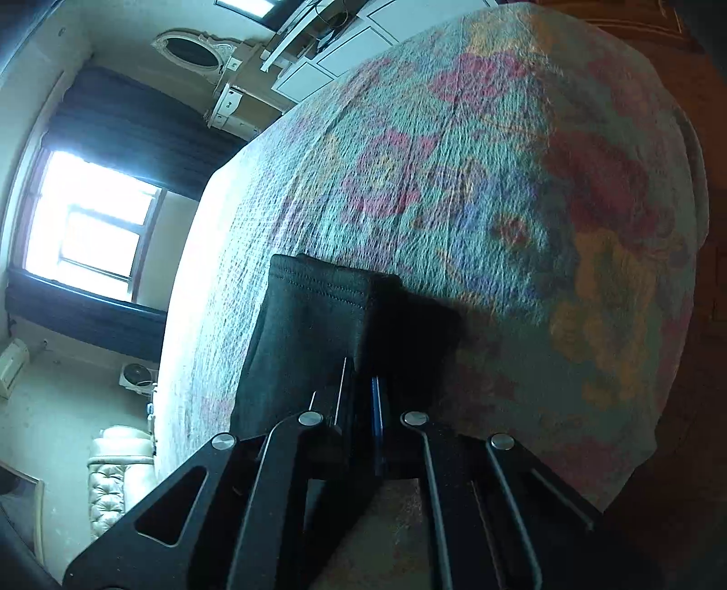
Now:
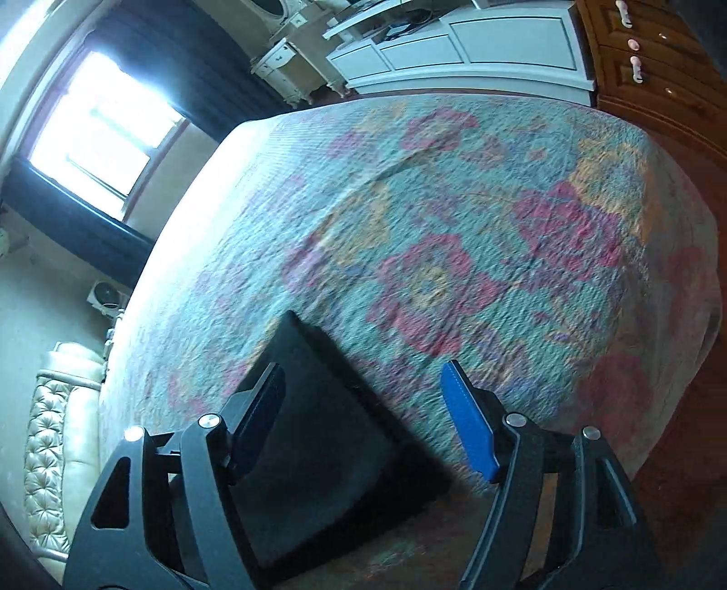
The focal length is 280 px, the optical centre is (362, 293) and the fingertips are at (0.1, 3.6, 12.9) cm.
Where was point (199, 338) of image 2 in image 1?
[216, 344]
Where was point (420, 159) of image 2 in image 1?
[354, 103]
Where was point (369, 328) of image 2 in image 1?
[343, 228]
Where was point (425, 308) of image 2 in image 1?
[383, 185]
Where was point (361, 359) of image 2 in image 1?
[343, 256]
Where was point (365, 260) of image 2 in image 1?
[329, 187]
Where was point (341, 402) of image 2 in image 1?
[327, 302]
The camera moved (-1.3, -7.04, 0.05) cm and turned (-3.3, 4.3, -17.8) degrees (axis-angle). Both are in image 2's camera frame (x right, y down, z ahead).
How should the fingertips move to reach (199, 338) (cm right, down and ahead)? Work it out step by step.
In image 1: (216, 344)
Lens distortion: too large to triangulate
Depth by eye ≈ 29.9 cm
Right of the camera ≈ -20.0 cm
Down from the camera ≈ 5.5 cm
From the fingertips = (right, down, depth) - fingertips = (-20.0, 5.5, 29.9) - (0.1, 3.6, 12.9) = (-20.1, 1.9, 17.0) cm
Between the fingers? no
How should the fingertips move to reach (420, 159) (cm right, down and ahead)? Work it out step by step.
In image 1: (354, 103)
Lens distortion: too large to triangulate
Depth by eye ≈ 19.5 cm
Right of the camera ≈ 4.5 cm
Down from the camera ≈ -10.3 cm
From the fingertips = (right, down, depth) - fingertips = (4.5, -10.3, 19.5) - (0.1, 3.6, 12.9) = (4.4, -13.9, 6.6) cm
Between the fingers? no
